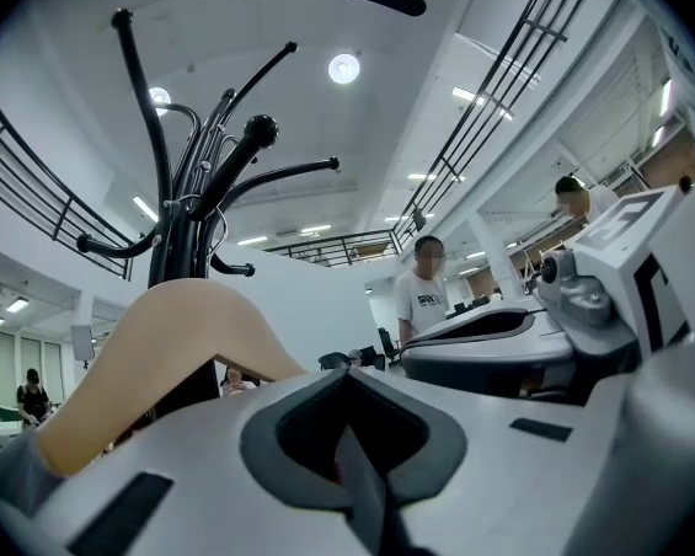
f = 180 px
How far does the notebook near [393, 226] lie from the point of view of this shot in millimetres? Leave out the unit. not in this picture
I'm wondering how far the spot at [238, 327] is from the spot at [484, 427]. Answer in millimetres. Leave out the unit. 122
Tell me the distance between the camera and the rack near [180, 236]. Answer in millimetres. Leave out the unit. 132
